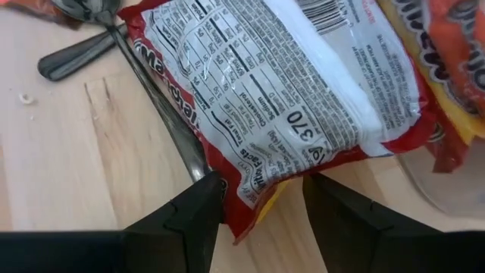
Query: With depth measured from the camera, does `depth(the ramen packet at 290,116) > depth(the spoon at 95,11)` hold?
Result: No
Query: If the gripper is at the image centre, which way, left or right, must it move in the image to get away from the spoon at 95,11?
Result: Right
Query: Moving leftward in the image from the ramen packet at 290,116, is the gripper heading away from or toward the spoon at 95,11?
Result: Toward
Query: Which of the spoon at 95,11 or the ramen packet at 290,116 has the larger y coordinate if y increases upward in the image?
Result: The spoon
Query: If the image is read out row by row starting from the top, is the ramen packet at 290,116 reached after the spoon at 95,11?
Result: Yes
